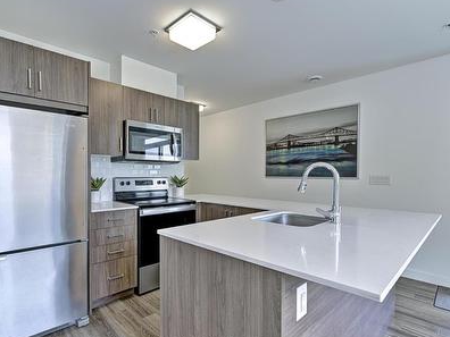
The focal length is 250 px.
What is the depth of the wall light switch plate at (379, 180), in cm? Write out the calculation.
Opposite edges: (368, 180), (390, 180)
Actual size ≈ 27.3 cm
Size in pixels = 390 - 368 = 22 px
Depth = focal length · actual size / size in pixels = 250 · 27.3 / 22 = 310.2 cm
